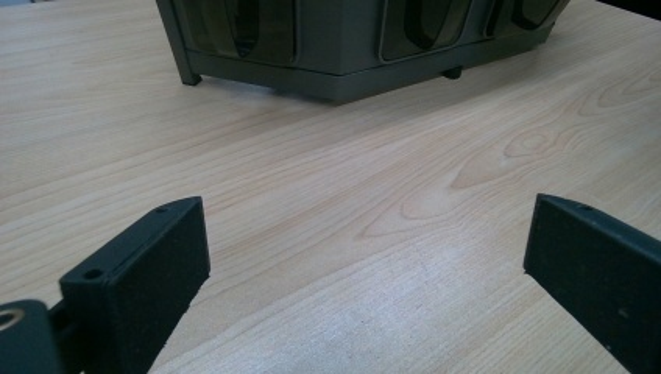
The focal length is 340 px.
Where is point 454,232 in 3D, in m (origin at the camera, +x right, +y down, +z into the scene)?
(0.065, 0.024, 0.179)

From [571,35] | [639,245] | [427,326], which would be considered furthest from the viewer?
[571,35]

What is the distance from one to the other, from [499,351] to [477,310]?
0.018m

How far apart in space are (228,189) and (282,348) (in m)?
0.095

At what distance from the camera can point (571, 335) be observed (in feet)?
0.469

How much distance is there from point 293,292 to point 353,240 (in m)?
0.040

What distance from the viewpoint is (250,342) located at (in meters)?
0.137

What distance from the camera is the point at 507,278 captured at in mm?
161

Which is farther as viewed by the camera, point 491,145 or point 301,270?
point 491,145

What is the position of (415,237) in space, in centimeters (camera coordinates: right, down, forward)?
(4.4, 2.6, 17.6)

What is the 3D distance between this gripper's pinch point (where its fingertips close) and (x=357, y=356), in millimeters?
64

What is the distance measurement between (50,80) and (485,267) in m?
0.342

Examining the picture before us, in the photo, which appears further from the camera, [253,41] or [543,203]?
[253,41]

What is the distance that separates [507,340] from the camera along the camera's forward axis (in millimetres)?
141

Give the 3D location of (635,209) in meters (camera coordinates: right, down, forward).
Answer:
(0.176, 0.013, 0.195)

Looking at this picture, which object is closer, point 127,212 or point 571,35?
point 127,212

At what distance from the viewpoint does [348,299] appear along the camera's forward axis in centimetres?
15.1

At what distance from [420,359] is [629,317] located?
83 millimetres

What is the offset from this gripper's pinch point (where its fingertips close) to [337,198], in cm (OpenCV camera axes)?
(-0.6, -0.1, 7.9)

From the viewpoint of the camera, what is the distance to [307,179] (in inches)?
7.96

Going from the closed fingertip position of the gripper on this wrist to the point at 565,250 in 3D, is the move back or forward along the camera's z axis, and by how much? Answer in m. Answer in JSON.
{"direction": "back", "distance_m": 0.032}

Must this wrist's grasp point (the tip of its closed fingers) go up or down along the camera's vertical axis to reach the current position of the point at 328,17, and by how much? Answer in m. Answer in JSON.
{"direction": "up", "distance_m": 0.109}

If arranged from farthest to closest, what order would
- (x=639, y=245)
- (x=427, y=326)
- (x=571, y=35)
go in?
(x=571, y=35) > (x=427, y=326) > (x=639, y=245)

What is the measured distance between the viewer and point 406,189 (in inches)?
7.86

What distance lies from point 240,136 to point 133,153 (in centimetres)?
6.7

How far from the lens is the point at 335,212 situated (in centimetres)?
18.5

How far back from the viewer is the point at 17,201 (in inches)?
7.19
